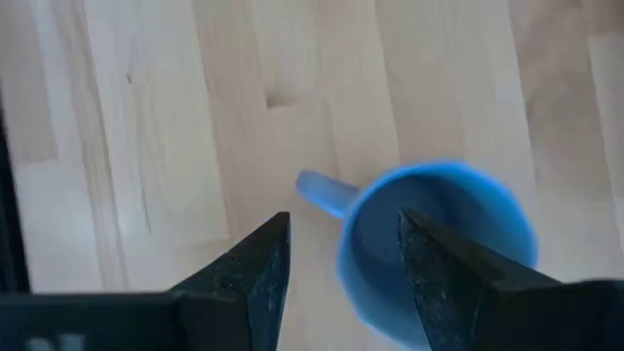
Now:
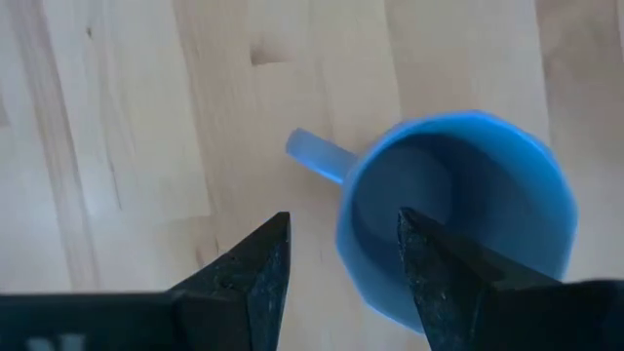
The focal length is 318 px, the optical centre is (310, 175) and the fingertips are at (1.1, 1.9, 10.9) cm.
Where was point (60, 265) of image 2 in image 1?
[95, 278]
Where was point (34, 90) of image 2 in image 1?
[81, 126]
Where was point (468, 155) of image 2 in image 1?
[454, 194]
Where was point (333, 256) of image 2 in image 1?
[334, 280]
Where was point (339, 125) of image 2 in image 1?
[343, 161]
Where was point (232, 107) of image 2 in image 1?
[249, 144]
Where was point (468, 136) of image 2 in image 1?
[449, 181]
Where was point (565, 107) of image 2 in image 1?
[549, 148]
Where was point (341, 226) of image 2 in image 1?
[342, 252]
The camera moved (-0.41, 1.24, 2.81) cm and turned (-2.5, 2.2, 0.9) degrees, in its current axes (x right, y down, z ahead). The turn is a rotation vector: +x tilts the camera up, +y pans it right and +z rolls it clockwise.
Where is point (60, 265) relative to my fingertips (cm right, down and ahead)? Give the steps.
Same point in image 1: (95, 278)
Lens distortion: small
Corrected for the turn = (95, 278) rotated by (2.5, -2.2, -0.9) degrees = (81, 269)
Shift in x = 81 − 60 = 21 px
Pixels from centre = 81 − 310 = -229 px
Depth = (focal length × move right − pixels from centre × move ahead) ÷ shift = (318 × (-0.41) − (-229) × 2.81) ÷ 21 = (-130.38 − (-643.49)) ÷ 21 = 513.11 ÷ 21 = 24.4 cm
Right of the camera ≈ -19.4 cm
Down from the camera ≈ 7.0 cm
From the fingertips = (right, down, depth) − fingertips = (-19.4, 7.0, 24.4) − (1.1, 1.9, 10.9) = (-20.5, 5.1, 13.5) cm
Is that point where the fingertips would close? no
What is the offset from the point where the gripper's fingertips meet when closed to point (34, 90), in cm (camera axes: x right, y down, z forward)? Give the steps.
Same point in image 1: (81, 126)
Lens distortion: small
Corrected for the turn = (81, 126) rotated by (2.5, -2.2, -0.9) degrees = (59, 114)
Shift in x = 59 − 34 = 25 px
Pixels from centre = 59 − 310 = -251 px
Depth = (focal length × move right − pixels from centre × move ahead) ÷ shift = (318 × (-0.41) − (-251) × 2.81) ÷ 25 = (-130.38 − (-705.31)) ÷ 25 = 574.93 ÷ 25 = 23.0 cm
Right of the camera ≈ -20.2 cm
Down from the camera ≈ -6.2 cm
From the fingertips = (right, down, depth) − fingertips = (-20.2, -6.2, 23.0) − (1.1, 1.9, 10.9) = (-21.3, -8.1, 12.1) cm
Is that point where the fingertips would close? no
